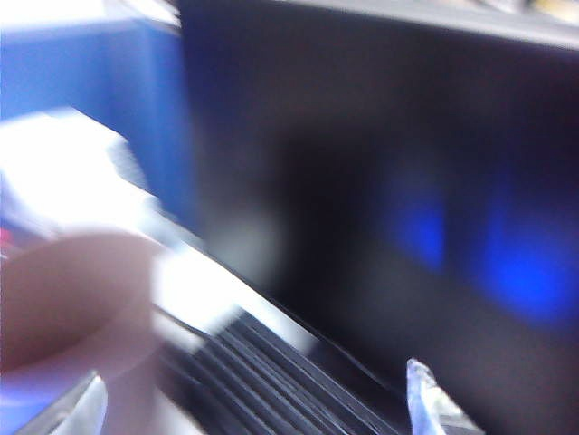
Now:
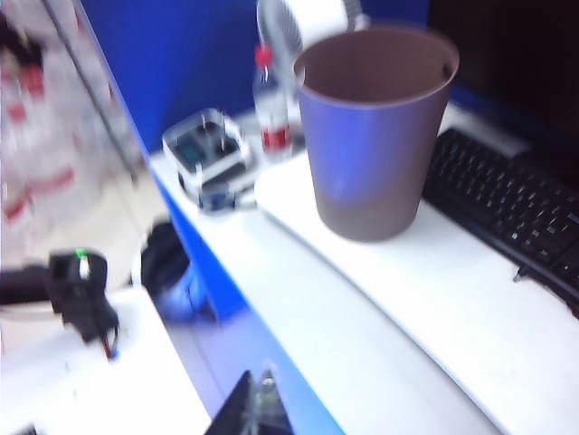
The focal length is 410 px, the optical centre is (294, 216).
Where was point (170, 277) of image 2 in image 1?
out of view
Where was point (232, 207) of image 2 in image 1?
out of view
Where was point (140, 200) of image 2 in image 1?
out of view
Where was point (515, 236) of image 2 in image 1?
out of view
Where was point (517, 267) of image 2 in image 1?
out of view
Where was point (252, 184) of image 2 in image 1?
out of view
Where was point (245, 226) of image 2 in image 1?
out of view
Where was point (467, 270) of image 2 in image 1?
out of view
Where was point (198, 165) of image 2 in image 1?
out of view
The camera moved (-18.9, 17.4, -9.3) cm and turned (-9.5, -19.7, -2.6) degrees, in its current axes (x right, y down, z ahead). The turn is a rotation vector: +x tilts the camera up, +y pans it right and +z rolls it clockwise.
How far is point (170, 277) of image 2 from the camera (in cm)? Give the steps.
Match in image 1: out of view, so can't triangulate
Depth by eye: about 162.3 cm
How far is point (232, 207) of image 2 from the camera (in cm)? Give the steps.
Match in image 1: out of view, so can't triangulate
Depth by eye: about 76.8 cm
